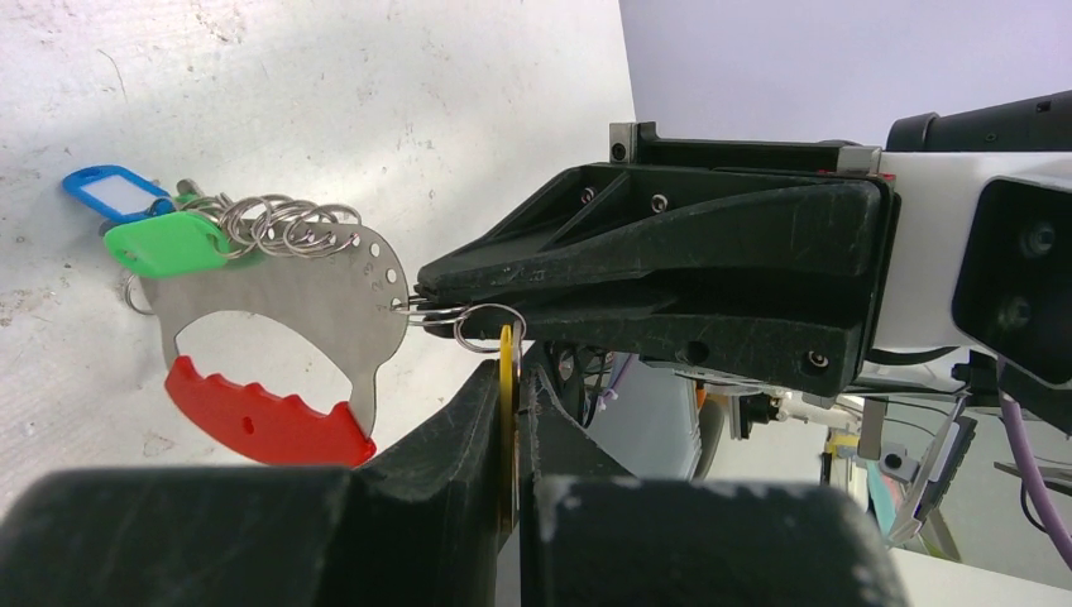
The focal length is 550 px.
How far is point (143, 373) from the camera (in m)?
0.238
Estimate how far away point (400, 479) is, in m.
0.070
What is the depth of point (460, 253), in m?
0.167
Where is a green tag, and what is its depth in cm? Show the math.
Location: (168, 245)
Endpoints: (161, 215), (172, 275)
Span in the image = sqrt((172 - 161)^2 + (275 - 215)^2) = 61 px
Physical span: about 2.2 cm
Distance from the camera = focal length * physical span / span in the image = 550 * 2.2 / 61 = 19.8 cm
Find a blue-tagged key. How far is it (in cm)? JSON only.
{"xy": [124, 196], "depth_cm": 21.6}
